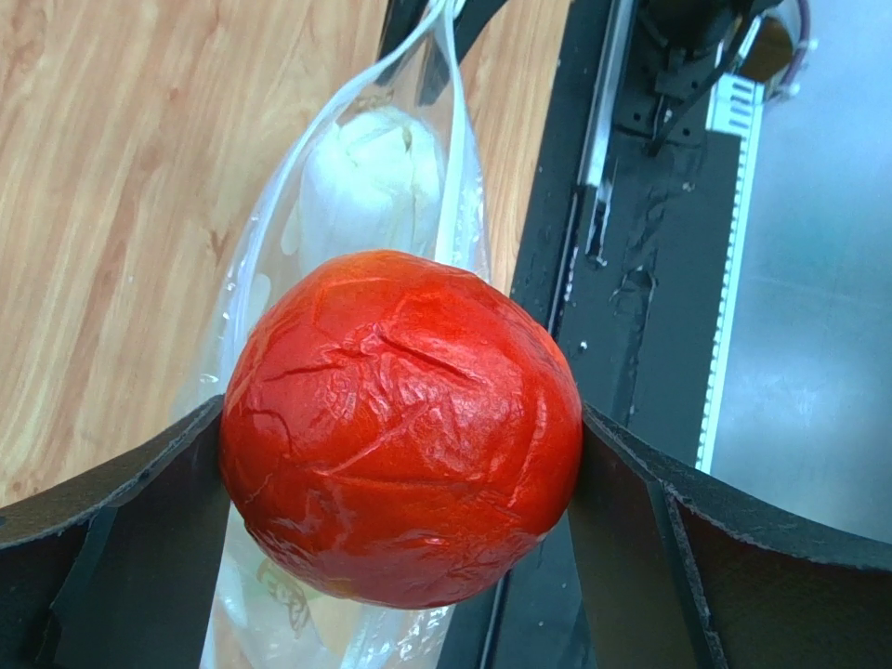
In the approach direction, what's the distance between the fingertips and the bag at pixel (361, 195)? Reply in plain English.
Around 9.3 centimeters to go.
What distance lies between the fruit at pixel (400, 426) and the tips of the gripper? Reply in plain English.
4.4 centimeters.
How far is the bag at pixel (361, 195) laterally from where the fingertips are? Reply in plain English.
1.6 centimeters left, approximately.
